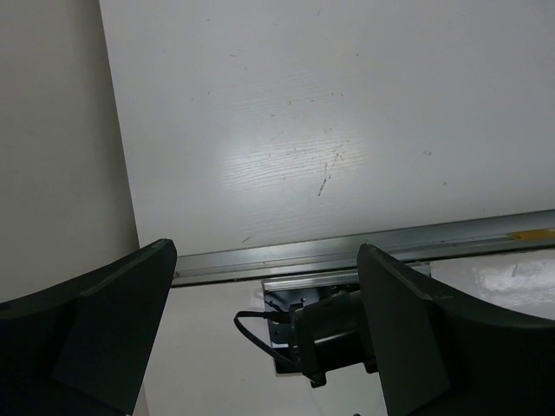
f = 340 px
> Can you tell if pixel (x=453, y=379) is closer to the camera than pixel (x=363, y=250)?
Yes.
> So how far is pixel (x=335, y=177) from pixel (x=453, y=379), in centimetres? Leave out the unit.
35.6
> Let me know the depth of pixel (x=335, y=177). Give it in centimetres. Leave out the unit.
41.4
